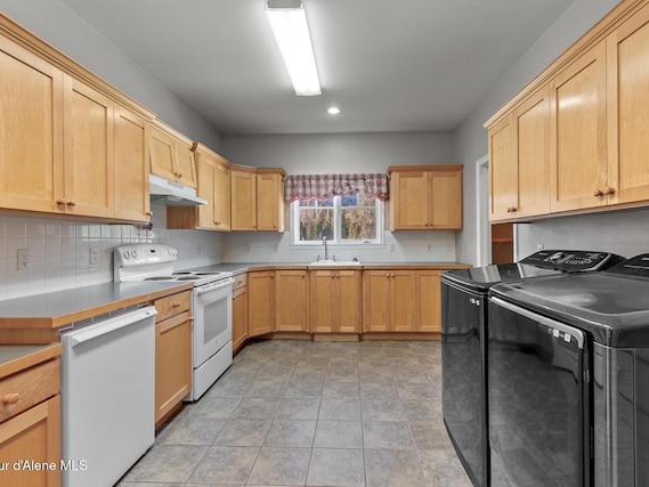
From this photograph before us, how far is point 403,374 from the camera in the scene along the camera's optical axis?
119 inches

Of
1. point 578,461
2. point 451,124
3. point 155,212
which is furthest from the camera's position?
point 451,124

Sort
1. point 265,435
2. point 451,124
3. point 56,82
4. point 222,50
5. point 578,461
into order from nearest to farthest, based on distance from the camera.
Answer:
1. point 578,461
2. point 56,82
3. point 265,435
4. point 222,50
5. point 451,124

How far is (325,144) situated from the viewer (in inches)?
183

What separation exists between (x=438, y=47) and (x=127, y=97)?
2.27 m

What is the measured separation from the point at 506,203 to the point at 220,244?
144 inches

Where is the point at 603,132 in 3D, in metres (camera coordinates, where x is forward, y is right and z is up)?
(1.32, 1.14, 0.45)

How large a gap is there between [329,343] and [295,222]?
1739 millimetres

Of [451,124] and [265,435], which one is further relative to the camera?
[451,124]

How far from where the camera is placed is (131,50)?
2674 millimetres

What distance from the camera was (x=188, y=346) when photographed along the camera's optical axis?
2508mm

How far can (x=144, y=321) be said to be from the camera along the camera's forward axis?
1.90m

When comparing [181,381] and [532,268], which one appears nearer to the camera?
[532,268]

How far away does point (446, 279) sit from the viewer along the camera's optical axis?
78.3 inches

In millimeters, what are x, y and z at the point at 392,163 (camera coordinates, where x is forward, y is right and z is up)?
(4599, 955, 1107)

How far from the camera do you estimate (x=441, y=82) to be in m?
3.13

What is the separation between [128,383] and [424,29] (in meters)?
2.88

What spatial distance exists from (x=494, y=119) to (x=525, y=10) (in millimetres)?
663

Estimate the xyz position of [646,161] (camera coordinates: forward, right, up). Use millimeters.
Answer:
(1129, 1125, 287)

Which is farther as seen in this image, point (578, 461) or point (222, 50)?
point (222, 50)

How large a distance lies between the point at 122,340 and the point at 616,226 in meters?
2.55

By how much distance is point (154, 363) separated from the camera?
2028 millimetres

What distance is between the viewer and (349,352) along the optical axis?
3.65 m
